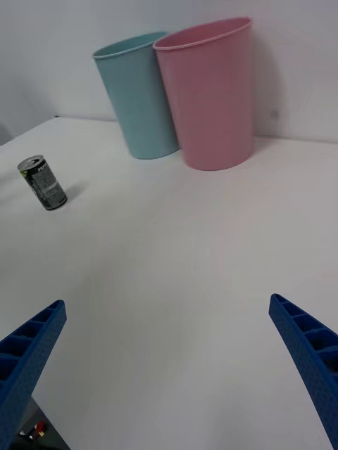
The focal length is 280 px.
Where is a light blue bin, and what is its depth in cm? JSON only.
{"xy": [138, 95], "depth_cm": 54.6}
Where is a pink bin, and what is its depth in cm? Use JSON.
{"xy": [210, 92], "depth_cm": 44.4}
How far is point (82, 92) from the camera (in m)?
0.907
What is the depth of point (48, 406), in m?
0.287
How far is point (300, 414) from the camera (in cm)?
23.3
